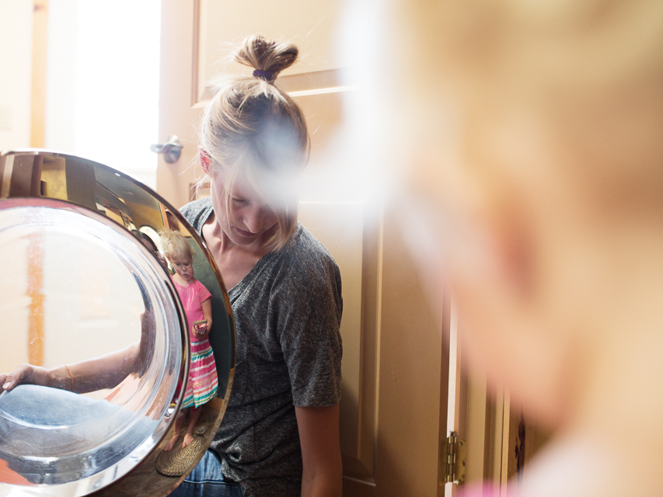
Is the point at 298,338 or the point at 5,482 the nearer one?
the point at 5,482

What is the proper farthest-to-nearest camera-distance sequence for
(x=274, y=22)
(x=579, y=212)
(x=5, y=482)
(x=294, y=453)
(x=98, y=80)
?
(x=98, y=80) > (x=274, y=22) > (x=294, y=453) > (x=579, y=212) > (x=5, y=482)

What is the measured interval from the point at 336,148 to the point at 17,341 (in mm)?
662

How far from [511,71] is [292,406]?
71 centimetres

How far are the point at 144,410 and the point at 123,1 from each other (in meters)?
2.58

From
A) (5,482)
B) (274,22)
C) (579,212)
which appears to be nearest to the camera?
(5,482)

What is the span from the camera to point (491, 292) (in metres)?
0.88

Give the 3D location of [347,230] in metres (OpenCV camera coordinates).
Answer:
(0.03, -0.04, 1.01)

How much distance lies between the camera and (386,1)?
928 millimetres

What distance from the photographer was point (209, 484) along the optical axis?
0.84 metres

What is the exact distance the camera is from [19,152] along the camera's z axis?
48cm

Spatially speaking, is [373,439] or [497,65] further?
[373,439]

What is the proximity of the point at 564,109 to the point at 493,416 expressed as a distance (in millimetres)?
591

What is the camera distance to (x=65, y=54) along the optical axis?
2020 mm

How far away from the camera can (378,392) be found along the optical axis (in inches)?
39.4

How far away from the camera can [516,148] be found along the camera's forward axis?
79 centimetres

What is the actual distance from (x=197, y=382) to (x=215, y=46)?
92cm

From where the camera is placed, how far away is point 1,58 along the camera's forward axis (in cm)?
182

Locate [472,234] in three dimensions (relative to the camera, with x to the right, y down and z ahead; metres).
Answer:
(0.26, -0.03, 0.88)

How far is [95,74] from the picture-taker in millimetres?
2547

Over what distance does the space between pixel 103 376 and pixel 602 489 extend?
30.6 inches

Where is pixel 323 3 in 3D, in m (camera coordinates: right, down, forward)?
(-0.02, -0.52, 1.01)

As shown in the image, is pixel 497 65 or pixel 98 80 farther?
pixel 98 80
